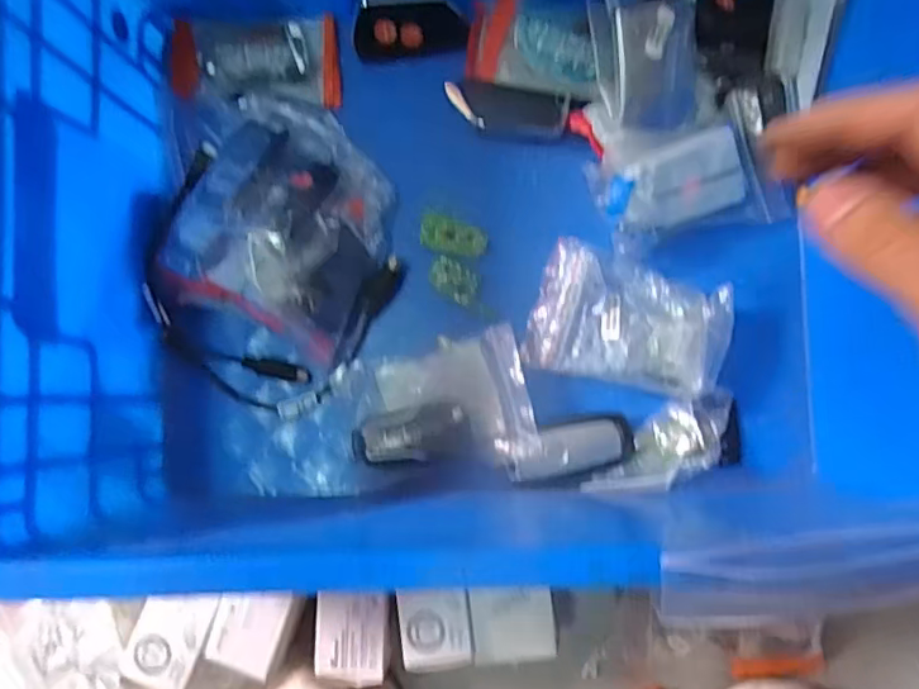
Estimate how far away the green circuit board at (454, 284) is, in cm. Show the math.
Opposite edges: (430, 265), (477, 294)
True size ~ 3.4 cm
Apparent size = sqrt((477 - 430)**2 + (294 - 265)**2) = 55 px
Focal length ~ 710 px
Depth = focal length * true size / apparent size = 710 * 3.4 / 55 = 43.9 cm
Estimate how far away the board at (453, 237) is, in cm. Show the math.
Opposite edges: (420, 227), (488, 245)
True size ~ 4.3 cm
Apparent size = sqrt((488 - 420)**2 + (245 - 227)**2) = 70 px
Depth = focal length * true size / apparent size = 710 * 4.3 / 70 = 43.6 cm
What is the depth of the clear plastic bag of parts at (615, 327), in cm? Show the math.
Opposite edges: (536, 298), (726, 355)
True size ~ 11.6 cm
Apparent size = sqrt((726 - 536)**2 + (355 - 298)**2) = 198 px
Depth = focal length * true size / apparent size = 710 * 11.6 / 198 = 41.6 cm
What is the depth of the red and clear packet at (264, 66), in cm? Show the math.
Opposite edges: (165, 61), (339, 61)
True size ~ 10.7 cm
Apparent size = 339 - 165 = 174 px
Depth = focal length * true size / apparent size = 710 * 10.7 / 174 = 43.7 cm
